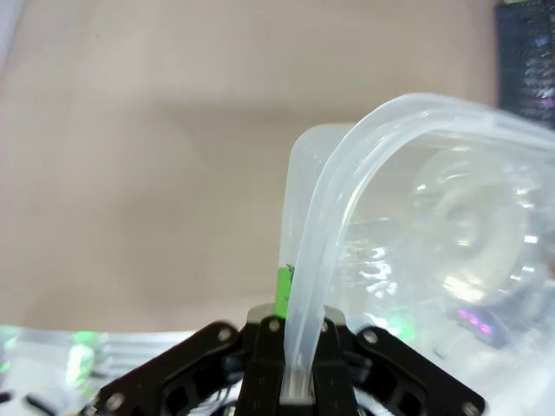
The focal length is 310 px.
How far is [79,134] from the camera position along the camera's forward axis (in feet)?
0.853

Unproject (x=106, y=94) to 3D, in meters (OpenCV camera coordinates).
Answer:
(-0.165, -0.114, 0.258)

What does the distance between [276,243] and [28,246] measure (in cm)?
29.4

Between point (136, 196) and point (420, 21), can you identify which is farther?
point (420, 21)

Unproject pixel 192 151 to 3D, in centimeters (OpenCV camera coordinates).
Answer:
(-8.6, -6.2, 30.5)

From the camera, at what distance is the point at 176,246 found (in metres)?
0.332

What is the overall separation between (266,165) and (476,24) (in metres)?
0.426

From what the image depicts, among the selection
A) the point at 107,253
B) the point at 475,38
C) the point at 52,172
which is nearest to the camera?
the point at 52,172

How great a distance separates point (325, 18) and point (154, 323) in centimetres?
41.4

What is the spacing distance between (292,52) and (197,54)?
0.330ft

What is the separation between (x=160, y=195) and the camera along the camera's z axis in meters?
0.309

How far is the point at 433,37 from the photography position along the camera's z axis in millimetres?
355

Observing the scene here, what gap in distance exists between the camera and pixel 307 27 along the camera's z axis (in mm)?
300

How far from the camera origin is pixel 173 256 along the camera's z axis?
0.334 meters

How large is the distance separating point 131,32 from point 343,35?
0.230m

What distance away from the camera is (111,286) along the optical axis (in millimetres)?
319

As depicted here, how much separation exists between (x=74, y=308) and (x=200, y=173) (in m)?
0.226

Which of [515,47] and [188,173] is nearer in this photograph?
[188,173]

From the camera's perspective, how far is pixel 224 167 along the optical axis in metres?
0.322

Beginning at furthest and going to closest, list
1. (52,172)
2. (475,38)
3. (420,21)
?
(475,38)
(420,21)
(52,172)

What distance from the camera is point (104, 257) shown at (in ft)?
1.008

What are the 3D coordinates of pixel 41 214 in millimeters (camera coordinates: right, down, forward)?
(-250, 2, 267)
